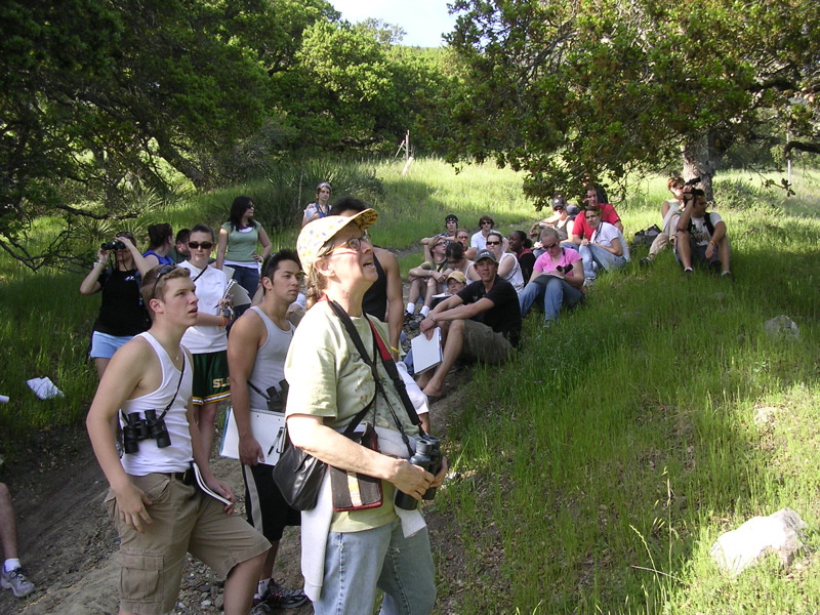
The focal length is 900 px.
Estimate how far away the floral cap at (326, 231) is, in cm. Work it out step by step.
Edge pixels: (301, 266), (375, 210)
Physical size ≈ 26.2 cm
Size in pixels = √((375 − 301)² + (266 − 210)²) = 93 px
Depth = focal length × physical size / size in pixels = 900 × 26.2 / 93 = 253.5 cm
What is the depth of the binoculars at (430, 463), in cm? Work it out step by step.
Edge pixels: (430, 435), (411, 510)
Physical size ≈ 19.5 cm
Size in pixels = √((430 − 411)² + (510 − 435)²) = 77 px
Depth = focal length × physical size / size in pixels = 900 × 19.5 / 77 = 227.9 cm
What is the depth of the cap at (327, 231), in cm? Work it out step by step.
Edge pixels: (302, 268), (376, 212)
Physical size ≈ 26.5 cm
Size in pixels = √((376 − 302)² + (268 − 212)²) = 93 px
Depth = focal length × physical size / size in pixels = 900 × 26.5 / 93 = 256.5 cm
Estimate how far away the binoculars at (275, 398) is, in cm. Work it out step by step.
Edge pixels: (283, 378), (280, 412)
Physical size ≈ 15.0 cm
Size in pixels = √((283 − 280)² + (412 − 378)²) = 34 px
Depth = focal length × physical size / size in pixels = 900 × 15.0 / 34 = 397.1 cm
